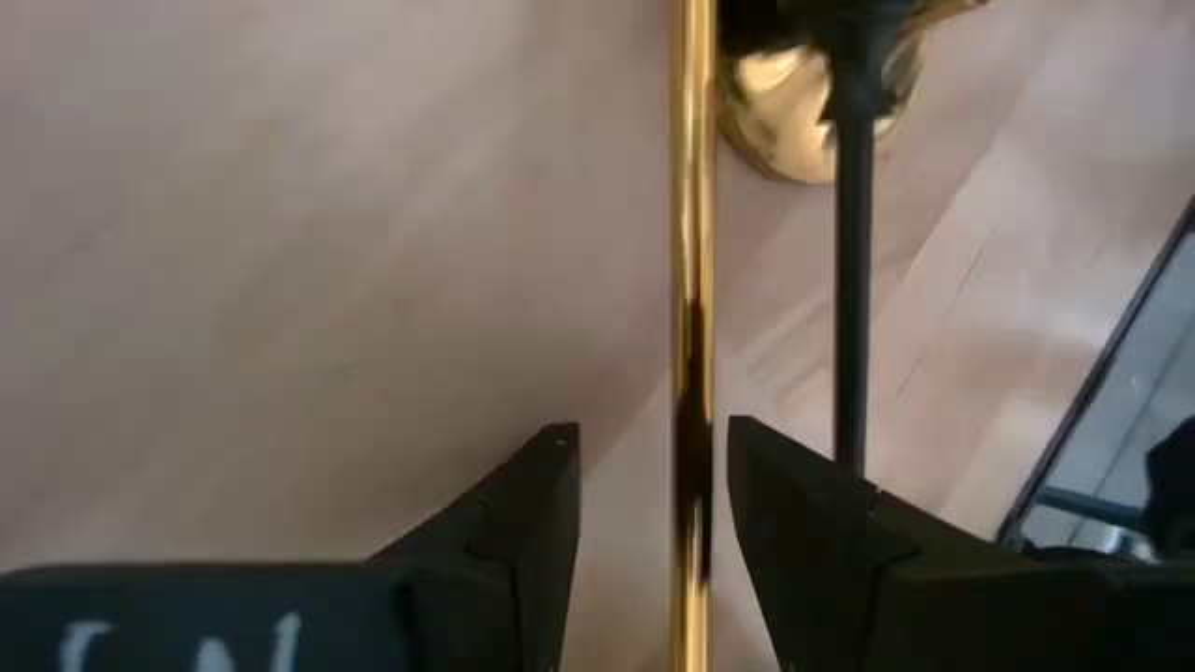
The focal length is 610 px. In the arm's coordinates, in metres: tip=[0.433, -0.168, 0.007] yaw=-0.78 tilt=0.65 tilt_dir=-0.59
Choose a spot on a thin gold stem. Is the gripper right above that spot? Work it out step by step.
Thin gold stem: at (695, 280)
Spot straight below the gripper: (658, 446)
Error right in the picture ~ 0.002 m
Error up in the picture ~ 0.030 m
Picture right, in the arm's axes = (cos(yaw), sin(yaw)) = (cos(-0.78), sin(-0.78)) = (0.711, -0.703)
Picture up, in the arm's axes = (-sin(yaw), cos(yaw)) = (0.703, 0.711)
Move = error right * picture right + error up * picture up = 0.002 * (0.711, -0.703) + 0.030 * (0.703, 0.711) = (0.023, 0.020) m
Goal = tip + move = (0.433, -0.168) + (0.023, 0.020) = (0.456, -0.148) m
Length of the move = sqrt(0.023**2 + 0.020**2) = 0.030 m
Lined up (within 0.02 m)? 0.030 >= 0.02, so no
